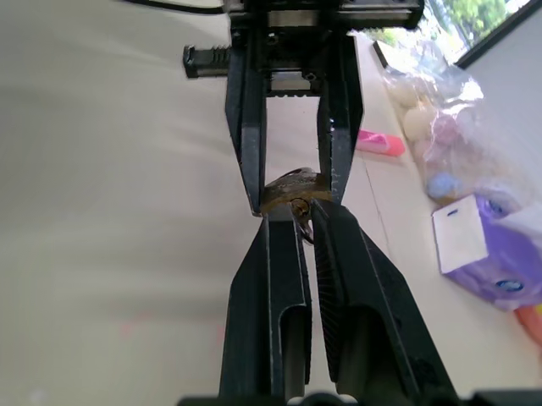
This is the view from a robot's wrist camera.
Which of these two is further from the camera: the padlock at <284, 190>, pixel <402, 138>? Reply in plain English. -> I'd go with pixel <402, 138>.
Let me check the distance from the padlock at <284, 190> to pixel <521, 313>. Reply in plain English. -> My estimate is 17.1 inches.
How far off is pixel <428, 227> from whoever took this picture? Reply in plain English. -> It's about 16.7 inches away.
camera to pixel <422, 154> distance pls
Reply in plain English. -> Around 19.0 inches.
